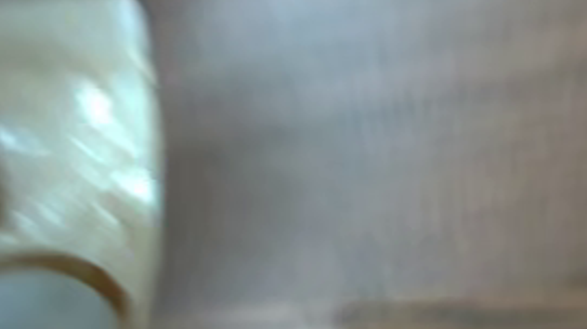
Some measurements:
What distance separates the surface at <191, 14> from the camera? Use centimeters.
21.3
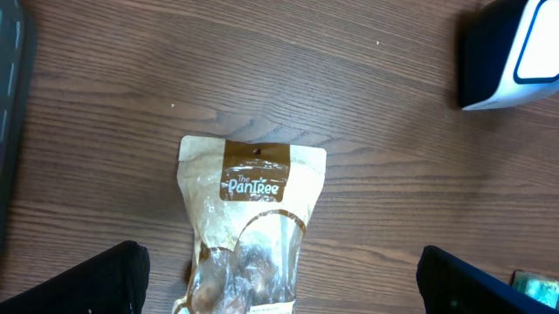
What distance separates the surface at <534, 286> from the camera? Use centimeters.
38.1
